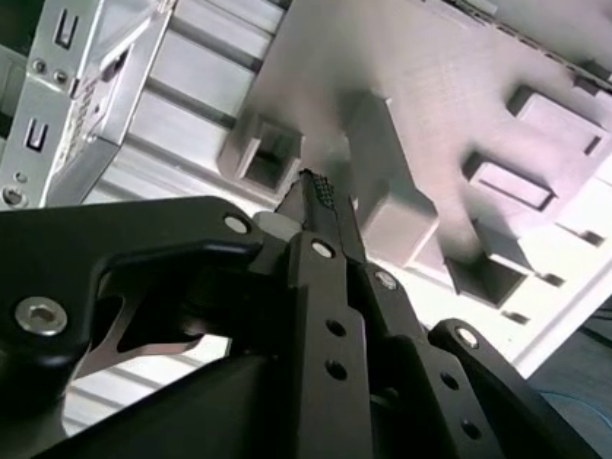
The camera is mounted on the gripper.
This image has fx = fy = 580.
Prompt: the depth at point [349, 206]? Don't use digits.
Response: Sixteen centimetres.

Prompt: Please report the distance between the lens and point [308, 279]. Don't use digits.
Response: Eleven centimetres.

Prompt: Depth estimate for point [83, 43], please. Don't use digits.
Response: Seventeen centimetres.

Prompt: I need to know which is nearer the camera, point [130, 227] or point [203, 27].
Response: Point [130, 227].

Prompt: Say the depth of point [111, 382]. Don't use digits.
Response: Forty-seven centimetres.

